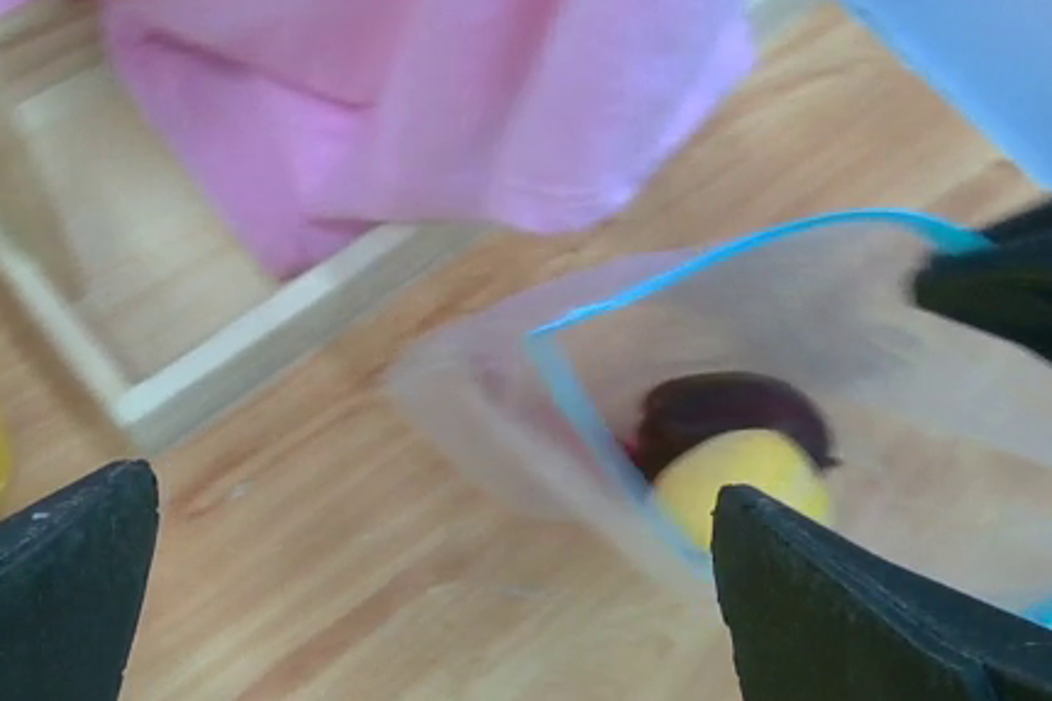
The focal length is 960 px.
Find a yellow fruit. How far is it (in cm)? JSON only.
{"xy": [765, 460], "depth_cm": 36.0}
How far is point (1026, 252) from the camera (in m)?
0.205
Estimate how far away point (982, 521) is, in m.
0.502
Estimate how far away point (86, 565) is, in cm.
12.0
